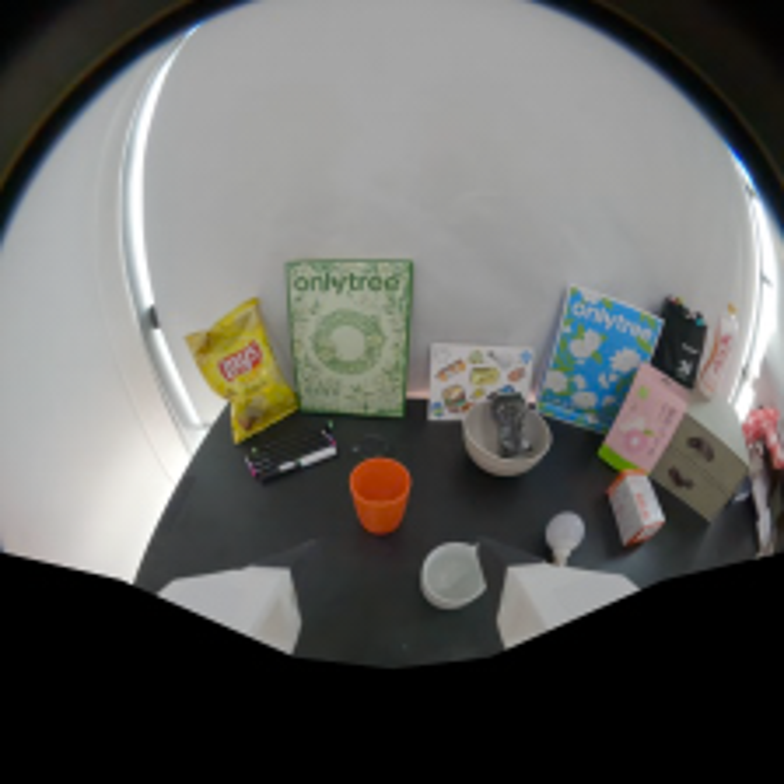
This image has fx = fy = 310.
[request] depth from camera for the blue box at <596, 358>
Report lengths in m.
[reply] 0.478 m
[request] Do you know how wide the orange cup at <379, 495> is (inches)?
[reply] 2.8 in
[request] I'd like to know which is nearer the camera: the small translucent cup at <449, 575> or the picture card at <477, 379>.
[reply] The small translucent cup
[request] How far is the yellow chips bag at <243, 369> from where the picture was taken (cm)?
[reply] 49.2 cm
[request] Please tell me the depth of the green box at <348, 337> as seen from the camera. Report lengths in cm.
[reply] 51.1 cm
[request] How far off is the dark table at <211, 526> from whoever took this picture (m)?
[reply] 0.369 m
